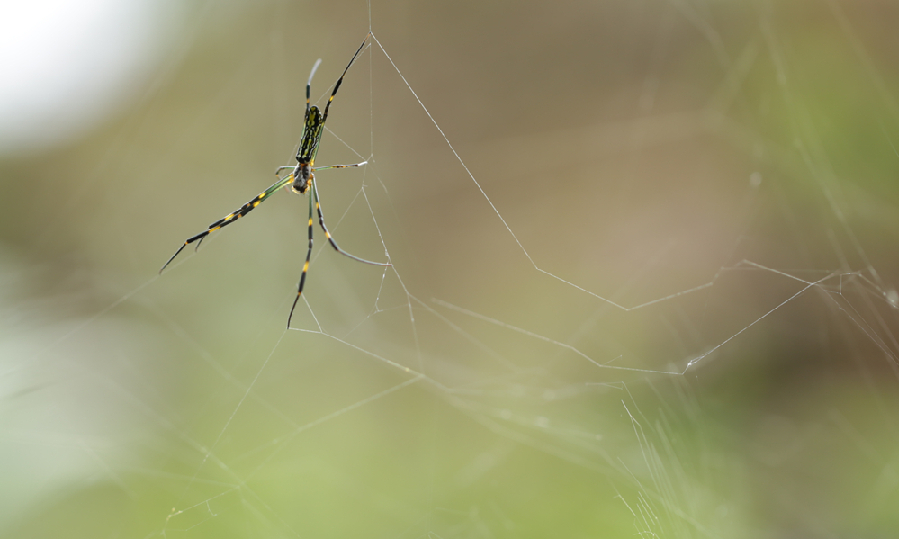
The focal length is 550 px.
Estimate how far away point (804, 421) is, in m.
0.145
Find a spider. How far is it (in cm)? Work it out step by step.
Pixel: (295, 182)
Endpoints: (287, 325), (369, 32)
Apparent size = sqrt((369 - 287)^2 + (325 - 32)^2) = 304 px
Physical size: about 6.2 cm
Depth = focal length * physical size / apparent size = 550 * 6.2 / 304 = 11.2 cm
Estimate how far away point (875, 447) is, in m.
0.132
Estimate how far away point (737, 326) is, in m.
0.150
